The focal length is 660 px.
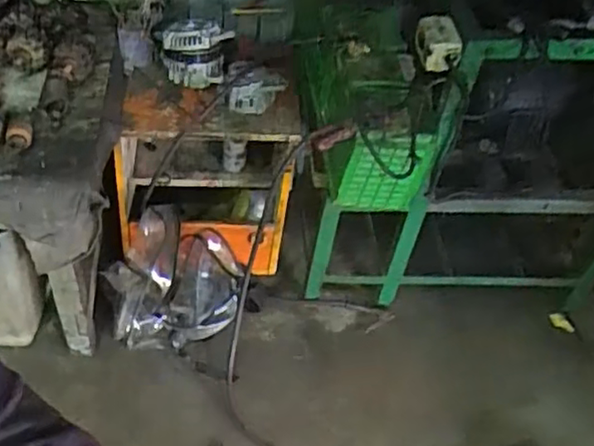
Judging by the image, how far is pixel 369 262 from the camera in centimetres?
189.7

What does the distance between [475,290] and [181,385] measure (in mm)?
850

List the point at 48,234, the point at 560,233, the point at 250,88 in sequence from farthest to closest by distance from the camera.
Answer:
the point at 560,233, the point at 250,88, the point at 48,234

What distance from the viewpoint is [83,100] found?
145.9 cm

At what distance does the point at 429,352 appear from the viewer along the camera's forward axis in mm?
1734

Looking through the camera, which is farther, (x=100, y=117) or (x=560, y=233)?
(x=560, y=233)

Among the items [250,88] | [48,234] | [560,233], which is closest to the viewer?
[48,234]

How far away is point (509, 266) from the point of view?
5.818 feet

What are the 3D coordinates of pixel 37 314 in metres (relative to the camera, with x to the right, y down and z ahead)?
(-0.629, 0.221, 1.508)

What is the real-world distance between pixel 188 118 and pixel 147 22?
0.860 feet

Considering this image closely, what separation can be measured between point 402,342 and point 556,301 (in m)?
0.42

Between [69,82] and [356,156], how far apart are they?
0.65 metres

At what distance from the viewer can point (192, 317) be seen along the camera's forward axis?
1.59 metres

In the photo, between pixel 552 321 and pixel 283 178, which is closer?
pixel 283 178

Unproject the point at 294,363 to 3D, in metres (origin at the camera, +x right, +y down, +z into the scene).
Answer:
(-0.011, 0.353, 1.653)

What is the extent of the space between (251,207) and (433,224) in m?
0.50

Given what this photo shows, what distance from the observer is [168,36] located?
1.56 meters

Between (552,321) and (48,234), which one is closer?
(48,234)

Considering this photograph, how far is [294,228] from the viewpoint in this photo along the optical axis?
1.79m

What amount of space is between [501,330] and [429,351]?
8.55 inches

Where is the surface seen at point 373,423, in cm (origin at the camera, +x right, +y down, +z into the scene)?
(17.3, 46.8, 155.9)

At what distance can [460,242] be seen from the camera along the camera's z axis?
1.68m

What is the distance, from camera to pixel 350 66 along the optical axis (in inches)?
60.66
